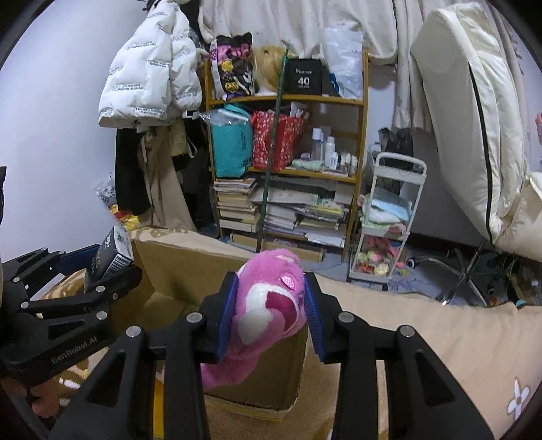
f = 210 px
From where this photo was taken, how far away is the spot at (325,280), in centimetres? Estimated at 35.9 centimetres.
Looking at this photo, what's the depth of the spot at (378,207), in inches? Maybe 27.9 inches.
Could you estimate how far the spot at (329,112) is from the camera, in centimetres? Its depth is about 92.8 centimetres.
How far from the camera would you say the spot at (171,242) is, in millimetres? Roughly 445 millimetres.
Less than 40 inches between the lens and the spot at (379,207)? yes
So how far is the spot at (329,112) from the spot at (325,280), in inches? About 35.6 inches, straight-line.
